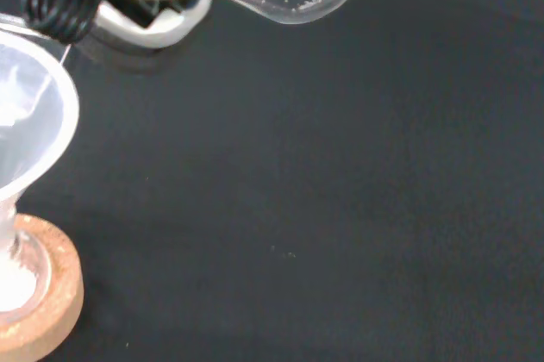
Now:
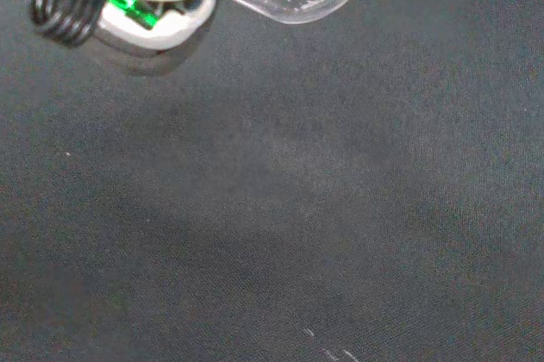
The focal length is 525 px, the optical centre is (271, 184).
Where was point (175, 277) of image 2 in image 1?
[209, 226]
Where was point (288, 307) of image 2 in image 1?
[263, 235]
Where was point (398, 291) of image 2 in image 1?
[314, 225]
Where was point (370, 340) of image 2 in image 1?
[303, 246]
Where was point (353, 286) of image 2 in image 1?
[293, 224]
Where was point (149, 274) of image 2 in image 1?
[197, 226]
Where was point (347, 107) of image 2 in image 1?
[280, 144]
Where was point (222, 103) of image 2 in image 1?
[217, 147]
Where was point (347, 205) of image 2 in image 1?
[285, 190]
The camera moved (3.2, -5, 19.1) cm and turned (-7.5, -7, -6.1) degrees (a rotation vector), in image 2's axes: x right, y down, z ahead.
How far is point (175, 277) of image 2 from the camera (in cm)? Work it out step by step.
Match in image 1: (209, 226)
Lens distortion: small
Corrected for the turn = (209, 226) rotated by (7.5, 7, 6.1) degrees = (273, 154)
Shift in y = 154 - 277 = -123 px
Pixels from centre = 154 - 184 = -30 px
Depth = (focal length * move down - pixels from centre * move ahead) / shift = (525 * (-5) - (-30) * 19.1) / (-123) = (-2625 - (-573)) / (-123) = -2052 / (-123) = 16.7 cm
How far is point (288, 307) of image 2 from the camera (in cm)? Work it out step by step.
Match in image 1: (263, 235)
Lens distortion: small
Corrected for the turn = (263, 235) rotated by (7.5, 7, 6.1) degrees = (325, 169)
Shift in y = 169 - 307 = -138 px
Pixels from centre = 169 - 184 = -15 px
Depth = (focal length * move down - pixels from centre * move ahead) / shift = (525 * (-5) - (-15) * 19.1) / (-138) = (-2625 - (-286.5)) / (-138) = -2338.5 / (-138) = 16.9 cm
